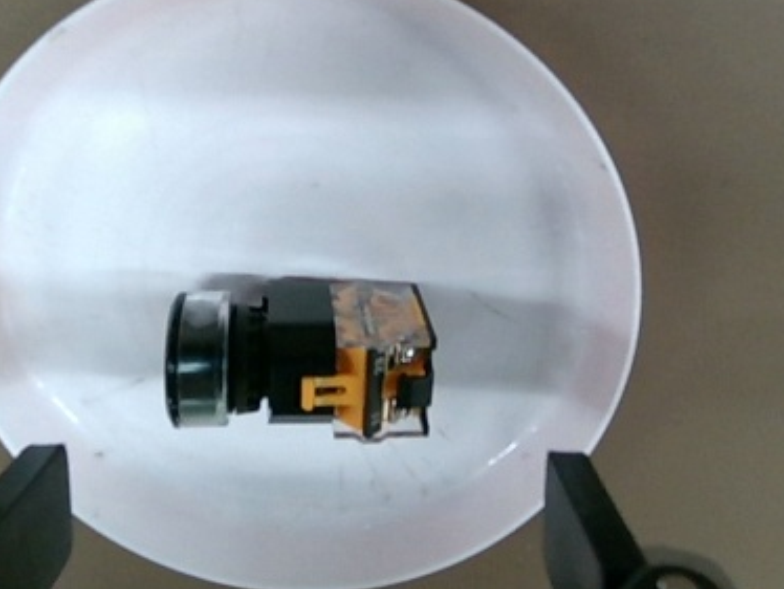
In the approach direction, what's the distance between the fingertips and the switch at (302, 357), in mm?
37 millimetres
